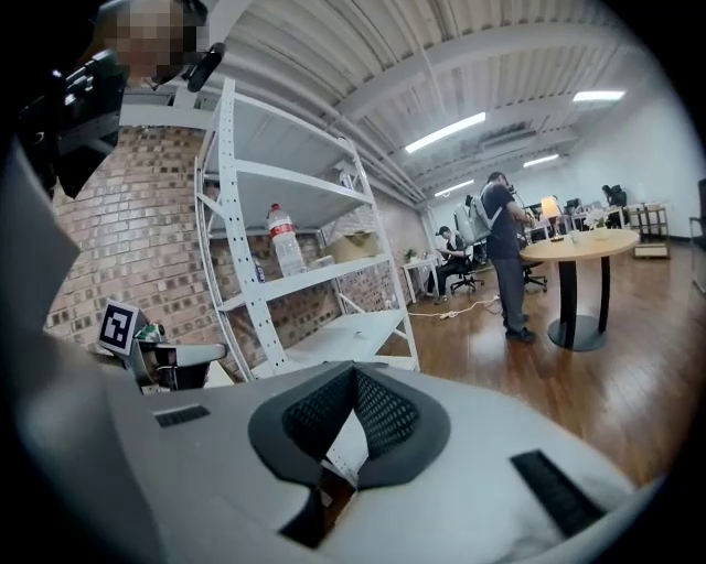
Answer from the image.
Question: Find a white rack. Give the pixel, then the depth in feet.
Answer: [351, 336], 3 feet

